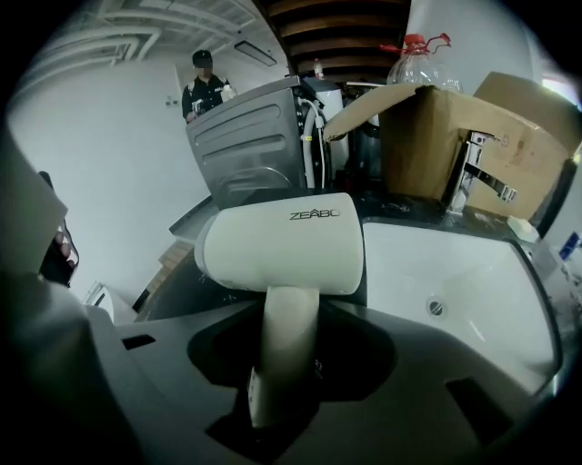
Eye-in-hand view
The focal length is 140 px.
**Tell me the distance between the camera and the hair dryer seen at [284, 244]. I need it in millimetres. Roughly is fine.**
About 85 mm

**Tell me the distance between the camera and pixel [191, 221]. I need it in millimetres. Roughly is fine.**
About 1534 mm

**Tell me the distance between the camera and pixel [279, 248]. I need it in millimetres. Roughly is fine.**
About 85 mm

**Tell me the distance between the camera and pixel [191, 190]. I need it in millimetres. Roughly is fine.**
About 1591 mm

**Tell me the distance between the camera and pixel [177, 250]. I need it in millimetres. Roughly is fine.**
About 1294 mm

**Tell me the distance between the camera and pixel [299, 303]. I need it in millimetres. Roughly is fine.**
About 82 mm

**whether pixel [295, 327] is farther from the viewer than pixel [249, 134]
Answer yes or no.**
No

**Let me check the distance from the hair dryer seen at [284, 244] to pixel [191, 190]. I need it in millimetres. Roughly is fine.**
About 2110 mm

